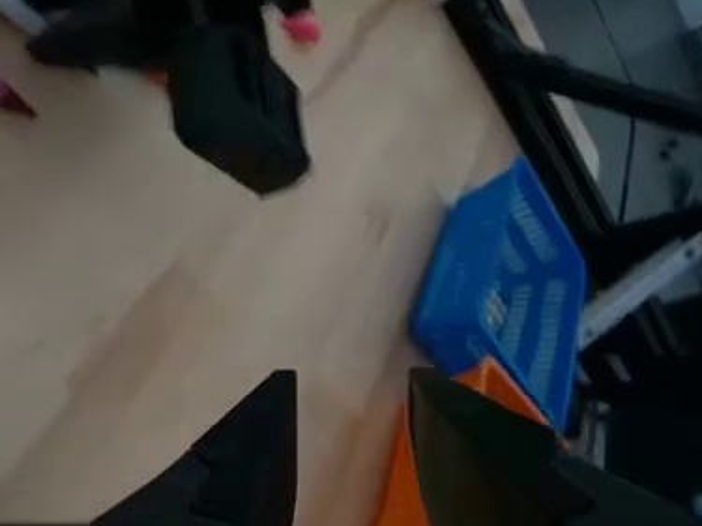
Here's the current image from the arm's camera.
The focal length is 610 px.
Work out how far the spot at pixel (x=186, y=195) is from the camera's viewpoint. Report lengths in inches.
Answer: 10.7 inches
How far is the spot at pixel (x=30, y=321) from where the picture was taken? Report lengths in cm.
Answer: 20.6 centimeters
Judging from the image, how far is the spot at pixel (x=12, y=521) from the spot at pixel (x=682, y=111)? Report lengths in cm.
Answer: 55.1 centimeters
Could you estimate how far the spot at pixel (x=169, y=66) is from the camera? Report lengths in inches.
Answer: 6.6 inches
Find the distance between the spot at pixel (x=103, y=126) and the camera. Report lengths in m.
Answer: 0.246 meters
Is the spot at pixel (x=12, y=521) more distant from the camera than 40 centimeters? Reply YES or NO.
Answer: NO
